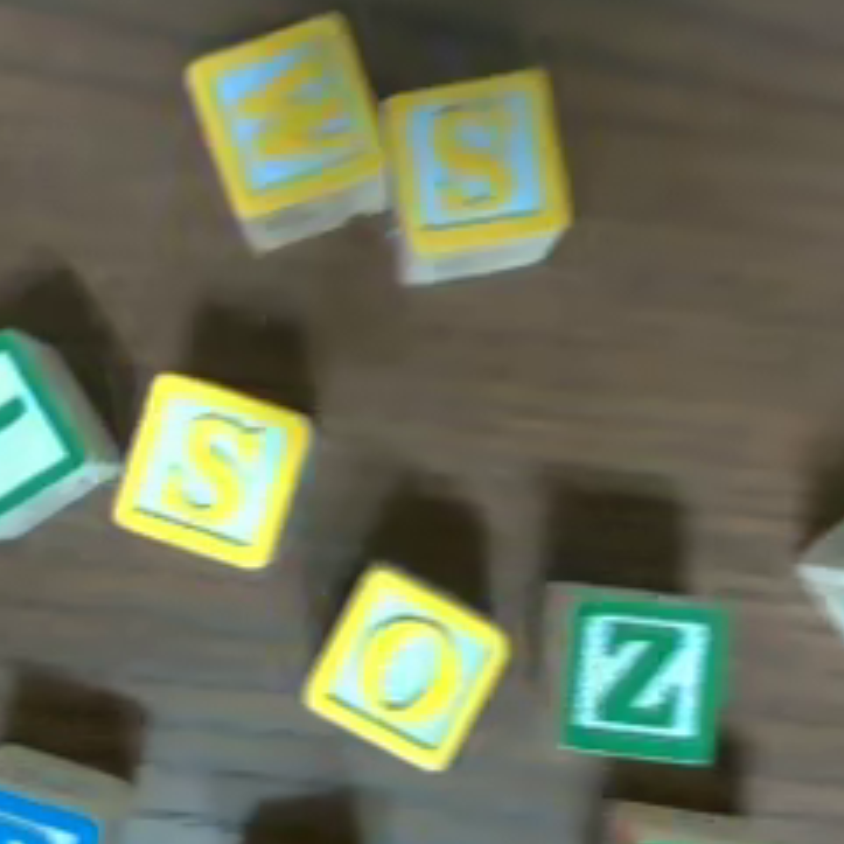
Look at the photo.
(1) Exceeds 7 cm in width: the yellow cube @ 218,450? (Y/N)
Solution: N
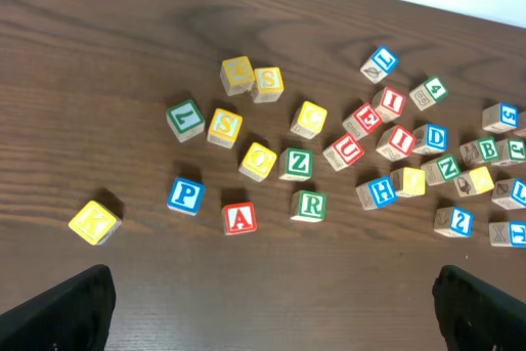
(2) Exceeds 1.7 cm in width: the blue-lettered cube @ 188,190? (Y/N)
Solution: Y
